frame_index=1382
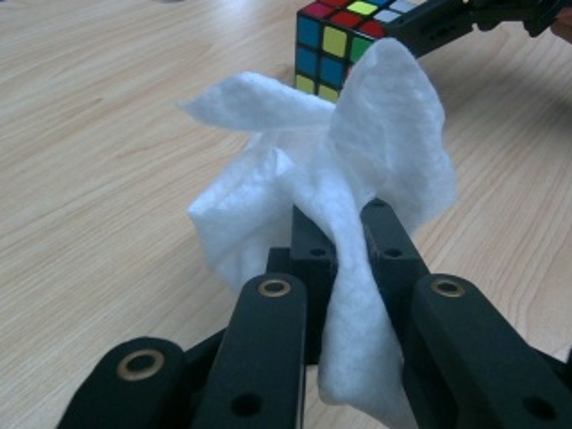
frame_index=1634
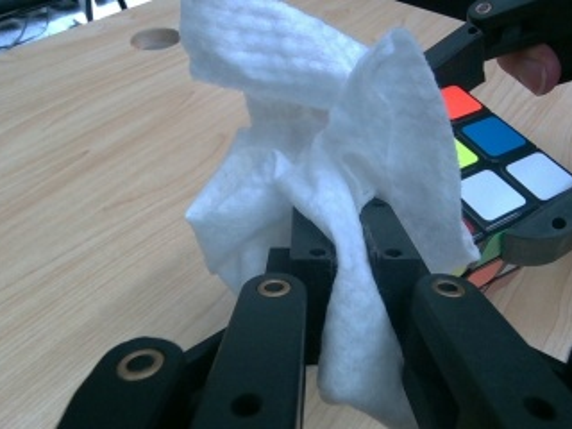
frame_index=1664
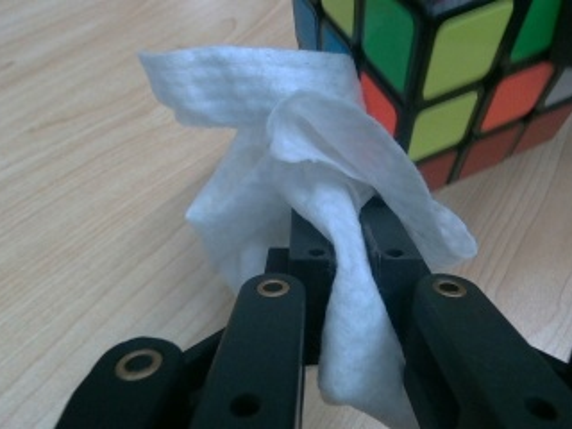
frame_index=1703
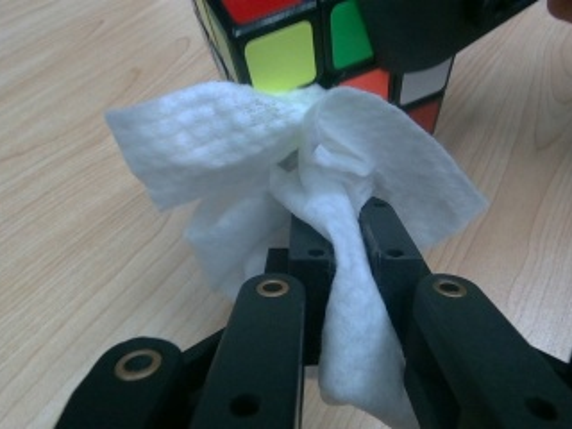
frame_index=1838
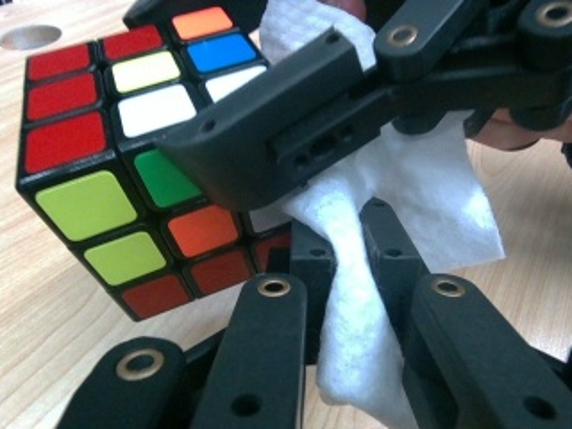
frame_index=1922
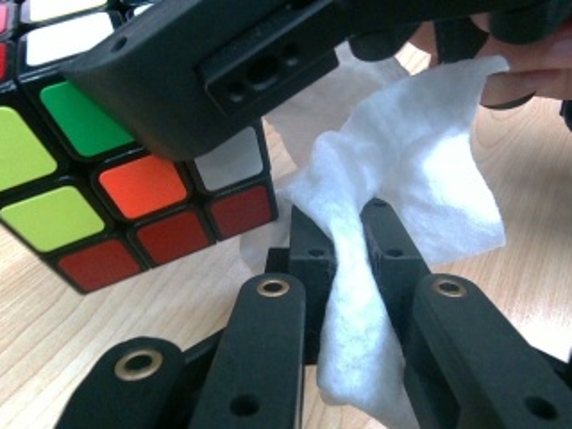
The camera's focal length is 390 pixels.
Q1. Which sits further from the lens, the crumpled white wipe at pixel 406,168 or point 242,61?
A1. crumpled white wipe at pixel 406,168

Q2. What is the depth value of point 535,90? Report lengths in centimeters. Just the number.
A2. 13.7

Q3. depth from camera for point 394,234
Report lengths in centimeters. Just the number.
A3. 8.5

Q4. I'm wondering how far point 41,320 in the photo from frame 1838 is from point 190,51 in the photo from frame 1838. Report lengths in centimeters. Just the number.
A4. 13.6

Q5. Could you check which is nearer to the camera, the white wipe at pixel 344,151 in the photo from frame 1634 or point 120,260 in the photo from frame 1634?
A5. white wipe at pixel 344,151 in the photo from frame 1634

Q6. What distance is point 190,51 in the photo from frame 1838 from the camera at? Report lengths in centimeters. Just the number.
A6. 10.8

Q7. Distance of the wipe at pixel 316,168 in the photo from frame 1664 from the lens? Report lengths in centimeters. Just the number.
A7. 9.3

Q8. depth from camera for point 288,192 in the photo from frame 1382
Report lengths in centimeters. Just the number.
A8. 10.4

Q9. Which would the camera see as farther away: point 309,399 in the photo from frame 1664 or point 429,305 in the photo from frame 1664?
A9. point 309,399 in the photo from frame 1664

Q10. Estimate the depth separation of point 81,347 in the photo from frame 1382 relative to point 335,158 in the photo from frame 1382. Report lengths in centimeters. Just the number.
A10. 5.4

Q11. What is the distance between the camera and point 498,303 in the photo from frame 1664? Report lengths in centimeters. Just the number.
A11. 14.6

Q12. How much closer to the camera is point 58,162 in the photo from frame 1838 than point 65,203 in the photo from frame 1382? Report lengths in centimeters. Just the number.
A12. 11.7

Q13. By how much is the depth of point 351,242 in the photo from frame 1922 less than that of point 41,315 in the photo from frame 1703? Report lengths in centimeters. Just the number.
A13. 6.9

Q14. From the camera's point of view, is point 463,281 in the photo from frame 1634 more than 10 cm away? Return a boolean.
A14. false

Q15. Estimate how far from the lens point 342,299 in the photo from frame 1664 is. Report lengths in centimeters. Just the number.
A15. 7.6

